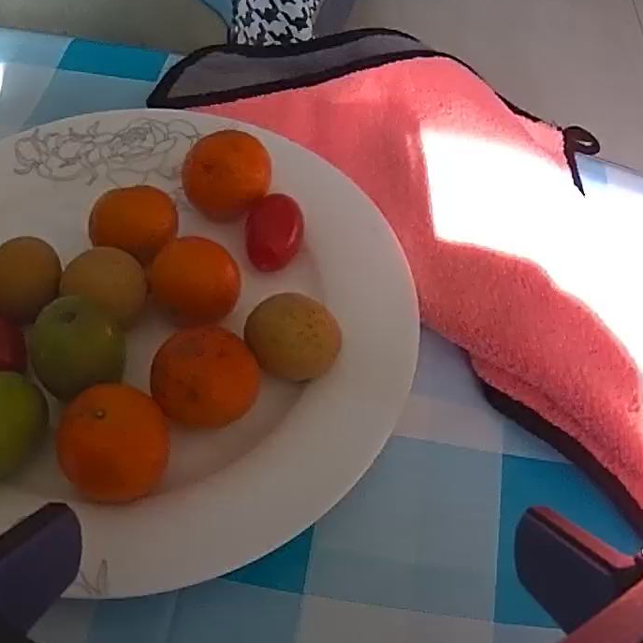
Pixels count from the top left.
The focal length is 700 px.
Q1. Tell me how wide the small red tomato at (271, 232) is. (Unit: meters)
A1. 0.020 meters.

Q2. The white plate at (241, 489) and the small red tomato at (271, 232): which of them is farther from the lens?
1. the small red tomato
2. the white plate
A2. 1. the small red tomato

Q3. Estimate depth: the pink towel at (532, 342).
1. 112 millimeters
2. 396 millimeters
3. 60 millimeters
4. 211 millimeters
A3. 4. 211 millimeters

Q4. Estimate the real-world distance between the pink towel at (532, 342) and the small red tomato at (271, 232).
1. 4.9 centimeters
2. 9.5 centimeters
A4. 2. 9.5 centimeters

